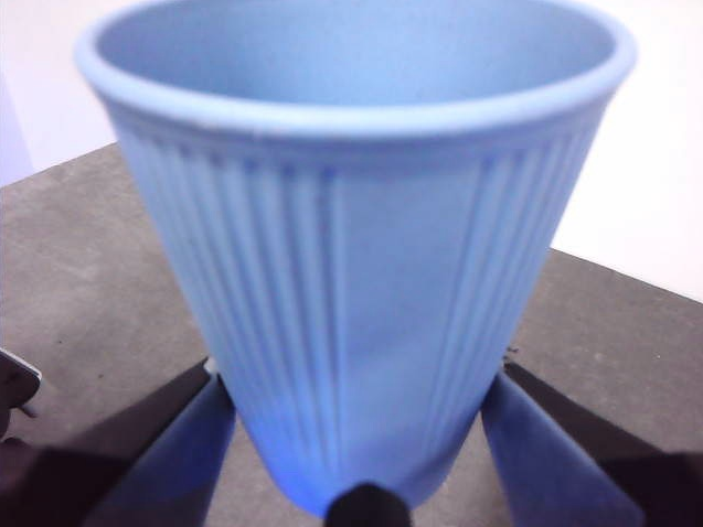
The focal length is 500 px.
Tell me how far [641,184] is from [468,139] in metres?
0.688

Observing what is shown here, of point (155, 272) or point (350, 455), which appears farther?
point (155, 272)

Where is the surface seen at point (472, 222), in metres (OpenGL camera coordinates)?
(0.014, 0.005, -0.058)

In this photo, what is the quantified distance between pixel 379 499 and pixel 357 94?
3.19 inches

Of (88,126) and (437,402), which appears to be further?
(88,126)

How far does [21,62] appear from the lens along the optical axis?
1.105 metres

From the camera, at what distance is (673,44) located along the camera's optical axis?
531mm

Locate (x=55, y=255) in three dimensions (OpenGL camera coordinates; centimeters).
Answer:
(-38.7, 1.1, -66.1)

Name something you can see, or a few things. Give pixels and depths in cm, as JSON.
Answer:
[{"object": "blue ribbed cup", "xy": [352, 254], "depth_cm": 5.9}]

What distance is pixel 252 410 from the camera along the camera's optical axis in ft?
0.310

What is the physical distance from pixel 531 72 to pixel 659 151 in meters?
0.622

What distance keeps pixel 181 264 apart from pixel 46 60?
1241 millimetres

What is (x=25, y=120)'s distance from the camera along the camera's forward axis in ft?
3.995

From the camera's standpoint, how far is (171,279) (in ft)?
2.108

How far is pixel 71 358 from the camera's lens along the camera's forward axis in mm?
535

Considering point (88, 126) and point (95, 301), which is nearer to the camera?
point (95, 301)

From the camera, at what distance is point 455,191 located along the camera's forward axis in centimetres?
5.5

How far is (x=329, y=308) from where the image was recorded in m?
0.065
